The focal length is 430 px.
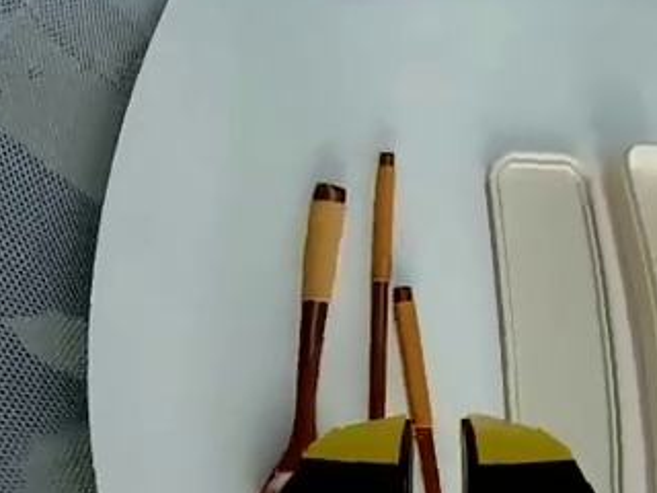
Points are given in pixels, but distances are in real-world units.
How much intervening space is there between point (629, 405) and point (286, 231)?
0.599 ft

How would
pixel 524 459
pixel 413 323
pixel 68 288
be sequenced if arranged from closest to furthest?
pixel 524 459 → pixel 413 323 → pixel 68 288

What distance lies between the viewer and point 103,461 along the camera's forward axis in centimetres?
17.6

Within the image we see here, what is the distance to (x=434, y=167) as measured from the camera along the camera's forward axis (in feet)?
0.676

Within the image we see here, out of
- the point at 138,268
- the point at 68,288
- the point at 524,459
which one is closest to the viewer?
the point at 524,459

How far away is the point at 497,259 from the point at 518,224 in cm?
2.1

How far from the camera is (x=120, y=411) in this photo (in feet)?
0.602

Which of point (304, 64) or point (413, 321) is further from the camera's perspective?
point (304, 64)

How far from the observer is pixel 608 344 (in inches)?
6.63

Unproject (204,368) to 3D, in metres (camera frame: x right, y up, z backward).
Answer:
(-0.058, -0.054, -0.187)

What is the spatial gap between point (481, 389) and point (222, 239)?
13.6 centimetres

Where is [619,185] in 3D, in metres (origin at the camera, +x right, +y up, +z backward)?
(0.149, 0.031, -0.188)

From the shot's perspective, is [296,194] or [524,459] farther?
[296,194]

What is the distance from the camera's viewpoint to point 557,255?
0.605 ft

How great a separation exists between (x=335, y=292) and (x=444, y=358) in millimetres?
55

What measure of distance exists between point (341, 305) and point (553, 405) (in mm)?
104

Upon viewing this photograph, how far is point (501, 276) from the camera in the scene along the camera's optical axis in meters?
0.184

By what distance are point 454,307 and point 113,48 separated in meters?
0.284

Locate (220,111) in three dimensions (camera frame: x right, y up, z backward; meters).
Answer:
(-0.062, 0.072, -0.228)

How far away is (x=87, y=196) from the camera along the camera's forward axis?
245 millimetres

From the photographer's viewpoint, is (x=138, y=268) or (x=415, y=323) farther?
(x=138, y=268)

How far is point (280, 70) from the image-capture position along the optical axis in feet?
0.767

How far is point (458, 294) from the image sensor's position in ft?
0.609
